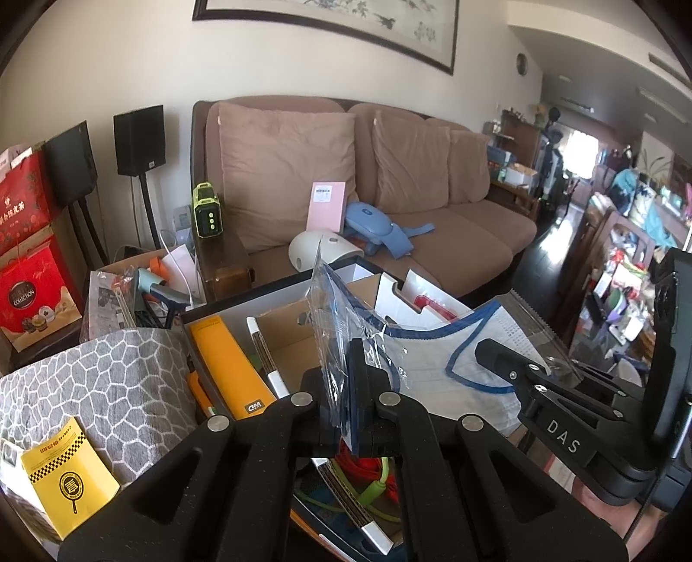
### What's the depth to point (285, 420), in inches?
Depth: 2.7 inches.

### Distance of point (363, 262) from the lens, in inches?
Its depth is about 16.8 inches.

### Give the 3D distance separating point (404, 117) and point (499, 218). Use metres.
That's roughly 0.831 metres.

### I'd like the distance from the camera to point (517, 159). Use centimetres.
I'd say 213.7 centimetres.

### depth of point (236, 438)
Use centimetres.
I'd estimate 6.4 centimetres.

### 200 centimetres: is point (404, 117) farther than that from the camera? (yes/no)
no

